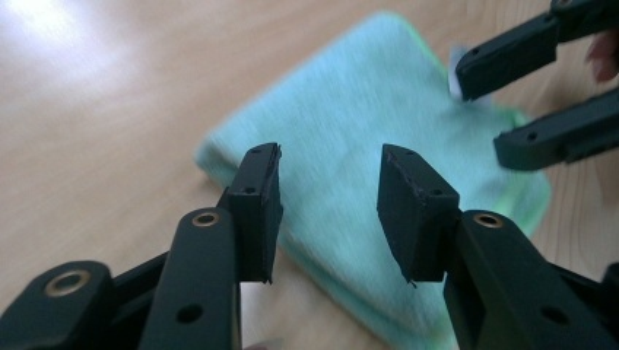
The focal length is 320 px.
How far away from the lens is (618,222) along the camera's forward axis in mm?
154

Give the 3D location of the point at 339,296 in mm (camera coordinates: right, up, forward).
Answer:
(12, -47, 123)

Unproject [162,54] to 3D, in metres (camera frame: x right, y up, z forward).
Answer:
(-0.089, 0.073, 0.191)

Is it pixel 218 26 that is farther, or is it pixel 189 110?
pixel 218 26

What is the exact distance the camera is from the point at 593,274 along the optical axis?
13.9 centimetres

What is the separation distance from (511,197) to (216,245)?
137 mm

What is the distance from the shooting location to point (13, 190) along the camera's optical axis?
138 millimetres

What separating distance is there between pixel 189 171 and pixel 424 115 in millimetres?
119

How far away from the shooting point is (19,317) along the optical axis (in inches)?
1.92

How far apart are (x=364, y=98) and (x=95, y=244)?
135mm

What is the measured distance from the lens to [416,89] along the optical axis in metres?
0.164

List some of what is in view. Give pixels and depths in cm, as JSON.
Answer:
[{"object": "cloth", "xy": [351, 124], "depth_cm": 15.0}]

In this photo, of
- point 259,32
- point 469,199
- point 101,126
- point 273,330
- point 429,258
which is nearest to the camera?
point 429,258

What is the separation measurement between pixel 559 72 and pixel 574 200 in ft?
0.339

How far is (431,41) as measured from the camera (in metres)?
0.218

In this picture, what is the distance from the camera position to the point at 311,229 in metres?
0.122

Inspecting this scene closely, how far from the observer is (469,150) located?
0.512 ft

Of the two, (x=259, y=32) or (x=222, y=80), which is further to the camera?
(x=259, y=32)
